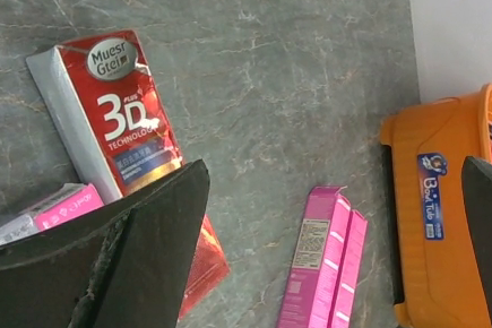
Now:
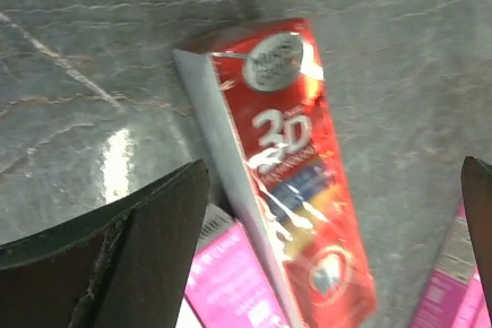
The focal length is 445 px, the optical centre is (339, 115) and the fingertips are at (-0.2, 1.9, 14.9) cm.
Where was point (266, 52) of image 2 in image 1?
[104, 51]
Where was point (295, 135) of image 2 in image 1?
[134, 116]
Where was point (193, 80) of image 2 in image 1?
[44, 73]
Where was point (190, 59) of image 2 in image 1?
[40, 58]
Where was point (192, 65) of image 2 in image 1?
[43, 61]
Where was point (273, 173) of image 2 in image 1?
[117, 143]
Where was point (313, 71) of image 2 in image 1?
[145, 70]
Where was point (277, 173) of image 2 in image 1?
[121, 143]
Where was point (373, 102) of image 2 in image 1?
[207, 115]
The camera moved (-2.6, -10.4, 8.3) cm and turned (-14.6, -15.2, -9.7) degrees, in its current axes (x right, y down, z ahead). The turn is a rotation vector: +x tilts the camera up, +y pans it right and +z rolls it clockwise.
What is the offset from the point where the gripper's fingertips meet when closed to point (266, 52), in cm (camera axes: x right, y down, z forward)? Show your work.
Same point in image 1: (104, 51)
Lens distortion: small
Without the rotation = (104, 51) rotated by (14.6, 15.2, 9.7) degrees = (250, -89)
Disparity in y = -89 - 52 = -141 px
Pixels from centre = -89 - 115 = -204 px
Depth = (focal length * move down - pixels from centre * move ahead) / disparity = (445 * (-10.4) - (-204) * 8.3) / (-141) = (-4628 - (-1693.2)) / (-141) = -2934.8 / (-141) = 20.8 cm
Right of the camera = (x - centre x) * depth / focal length = (266 - 339) * 20.8 / 445 = -3.4 cm
Down from the camera = (y - centre y) * depth / focal length = (52 - 115) * 20.8 / 445 = -2.9 cm
From the fingertips = (right, down, depth) - fingertips = (-3.4, -2.9, 20.8) - (-0.2, 1.9, 14.9) = (-3.2, -4.8, 5.9) cm
Would the fingertips close on that exact spot? no
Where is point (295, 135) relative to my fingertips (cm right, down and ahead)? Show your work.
Same point in image 1: (134, 116)
Lens distortion: small
Without the rotation = (134, 116) rotated by (14.6, 15.2, 9.7) degrees = (271, -19)
Disparity in y = -19 - 135 = -154 px
Pixels from centre = -19 - 115 = -134 px
Depth = (focal length * move down - pixels from centre * move ahead) / disparity = (445 * (-10.4) - (-134) * 8.3) / (-154) = (-4628 - (-1112.2)) / (-154) = -3515.8 / (-154) = 22.8 cm
Right of the camera = (x - centre x) * depth / focal length = (295 - 339) * 22.8 / 445 = -2.3 cm
Down from the camera = (y - centre y) * depth / focal length = (135 - 115) * 22.8 / 445 = 1.0 cm
From the fingertips = (right, down, depth) - fingertips = (-2.3, 1.0, 22.8) - (-0.2, 1.9, 14.9) = (-2.1, -0.9, 7.9) cm
Would the fingertips close on that exact spot? no
